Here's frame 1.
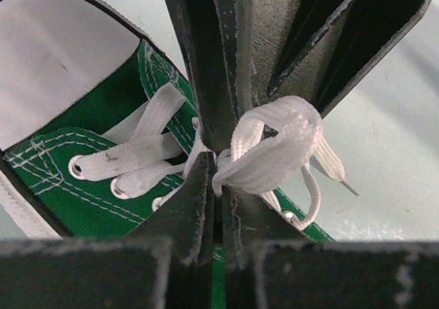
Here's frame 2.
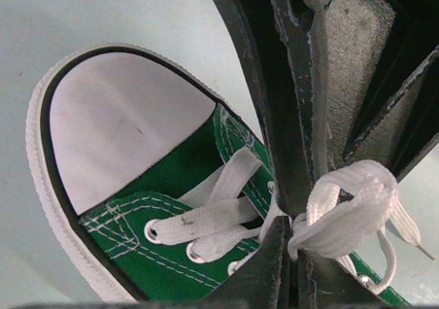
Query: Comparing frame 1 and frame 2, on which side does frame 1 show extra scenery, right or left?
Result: Right.
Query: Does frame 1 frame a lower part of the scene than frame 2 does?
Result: Yes.
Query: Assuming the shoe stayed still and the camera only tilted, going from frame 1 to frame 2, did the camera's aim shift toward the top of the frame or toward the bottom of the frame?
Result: Toward the top of the frame.
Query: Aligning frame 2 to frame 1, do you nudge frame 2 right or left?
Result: Left.
